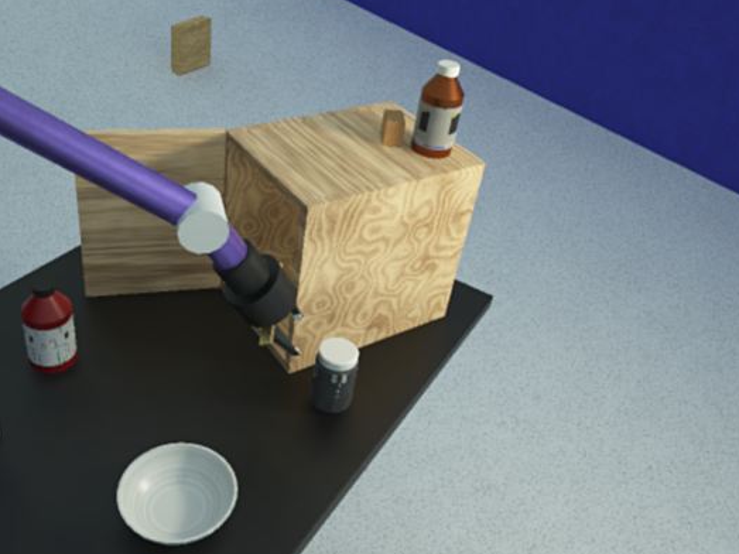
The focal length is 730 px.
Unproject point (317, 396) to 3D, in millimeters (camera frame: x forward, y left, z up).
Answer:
(1051, 76, -171)

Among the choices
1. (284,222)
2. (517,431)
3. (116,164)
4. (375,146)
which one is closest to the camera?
(116,164)

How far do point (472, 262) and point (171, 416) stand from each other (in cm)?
196.3

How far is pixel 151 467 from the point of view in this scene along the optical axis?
915 millimetres

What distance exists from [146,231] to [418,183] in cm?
44.0

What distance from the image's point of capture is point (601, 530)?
194.2 centimetres

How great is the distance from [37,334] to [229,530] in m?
0.386

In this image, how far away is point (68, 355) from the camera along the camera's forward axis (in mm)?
1043

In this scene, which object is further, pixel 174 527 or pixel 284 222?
pixel 284 222

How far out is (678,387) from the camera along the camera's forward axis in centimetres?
243.8

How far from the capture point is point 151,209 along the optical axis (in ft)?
2.482

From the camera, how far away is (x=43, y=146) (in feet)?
2.246

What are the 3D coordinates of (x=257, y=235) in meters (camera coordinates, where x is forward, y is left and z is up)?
(1.227, 0.190, 0.071)

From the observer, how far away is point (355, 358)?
1.021 m

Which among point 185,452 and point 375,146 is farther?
point 375,146

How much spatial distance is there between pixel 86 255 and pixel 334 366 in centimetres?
44.8

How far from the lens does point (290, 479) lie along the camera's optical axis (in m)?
0.963
